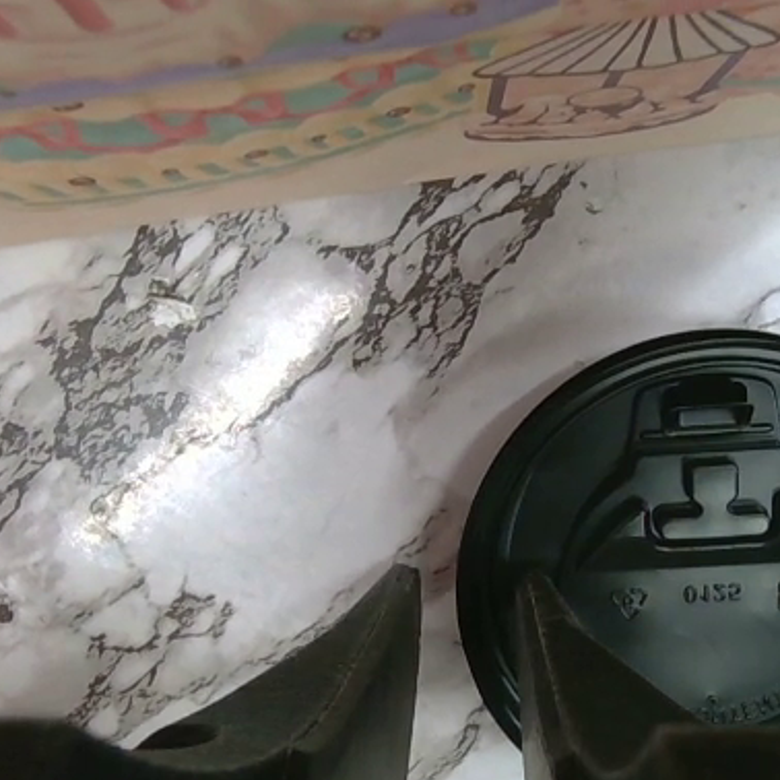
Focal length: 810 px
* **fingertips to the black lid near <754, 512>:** 5.4 cm.
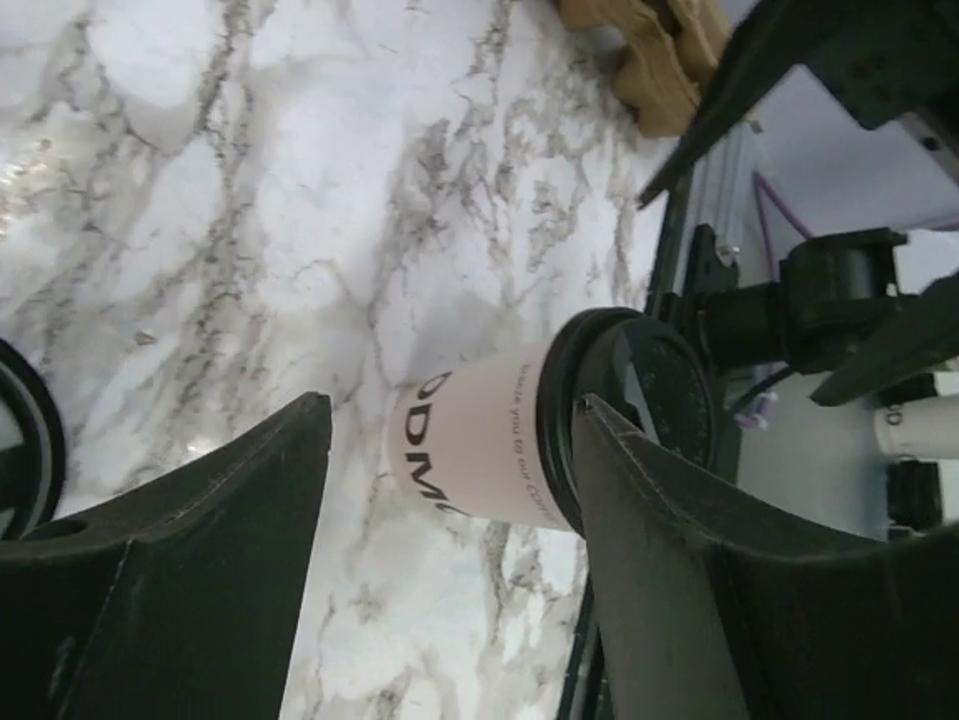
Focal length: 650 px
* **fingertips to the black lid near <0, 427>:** 14.4 cm.
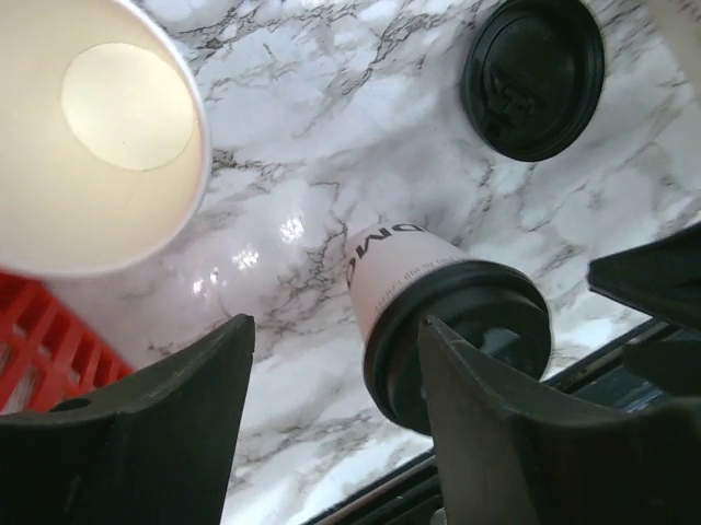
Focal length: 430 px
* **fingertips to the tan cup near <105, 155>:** 16.0 cm.
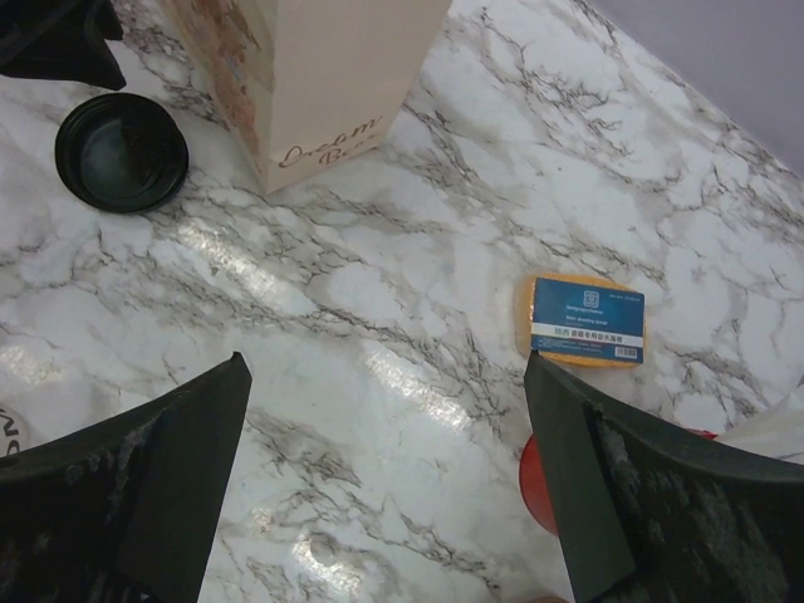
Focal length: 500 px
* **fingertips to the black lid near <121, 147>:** 34.8 cm.
